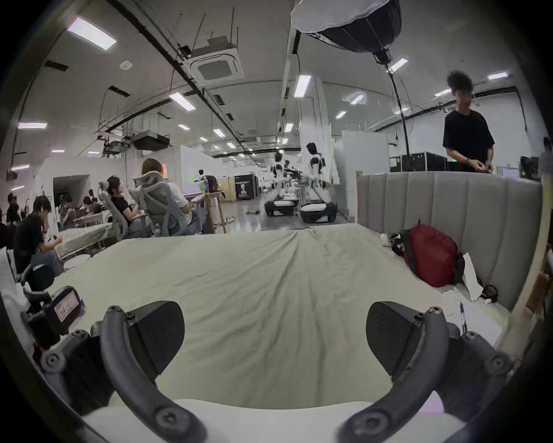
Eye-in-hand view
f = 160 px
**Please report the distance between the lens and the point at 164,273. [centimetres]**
Approx. 56.4 cm.

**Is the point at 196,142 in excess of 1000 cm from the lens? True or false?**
False.

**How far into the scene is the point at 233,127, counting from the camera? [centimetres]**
Approx. 699.7 cm.

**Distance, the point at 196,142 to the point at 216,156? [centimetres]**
Approx. 124.1 cm.

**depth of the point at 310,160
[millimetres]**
Approx. 2942 mm.

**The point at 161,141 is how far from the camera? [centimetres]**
Approx. 535.3 cm.

